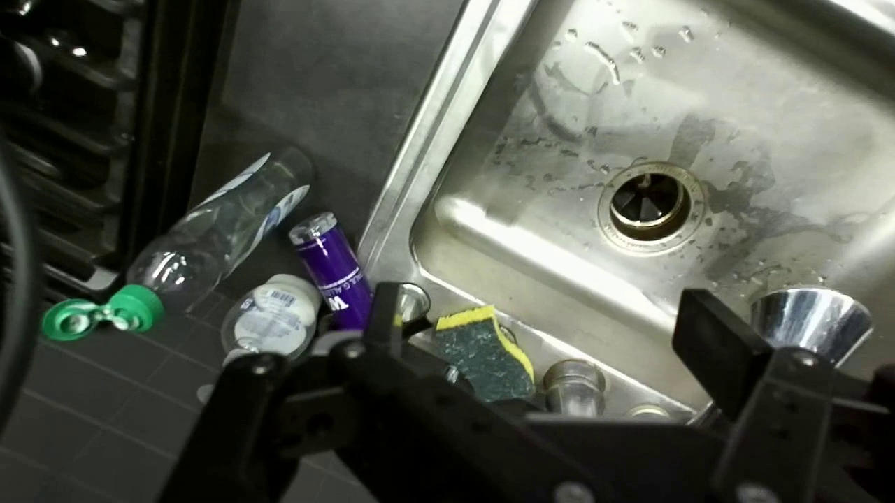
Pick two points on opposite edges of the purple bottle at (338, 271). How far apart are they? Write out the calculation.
Actual size ≈ 4.5 cm
Edges: (315, 283), (357, 263)
Apparent size = √((357 − 315)² + (283 − 263)²) = 47 px
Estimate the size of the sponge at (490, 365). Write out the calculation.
Actual size ≈ 11.1 cm
Edges: (455, 313), (512, 397)
Apparent size = √((512 − 455)² + (397 − 313)²) = 102 px
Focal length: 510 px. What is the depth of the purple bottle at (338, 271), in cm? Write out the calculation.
Distance = focal length × actual size / apparent size = 510 × 4.5 / 47 = 48.8 cm
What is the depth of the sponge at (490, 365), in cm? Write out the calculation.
Distance = focal length × actual size / apparent size = 510 × 11.1 / 102 = 55.5 cm
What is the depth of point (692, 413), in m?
0.558
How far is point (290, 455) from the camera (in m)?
0.112
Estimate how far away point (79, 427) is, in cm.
43.7
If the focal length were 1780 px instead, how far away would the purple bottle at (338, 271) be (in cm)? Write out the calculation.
Distance = focal length × actual size / apparent size = 1780 × 4.5 / 47 = 170.4 cm
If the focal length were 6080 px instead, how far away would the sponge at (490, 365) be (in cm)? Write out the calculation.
Distance = focal length × actual size / apparent size = 6080 × 11.1 / 102 = 661.6 cm
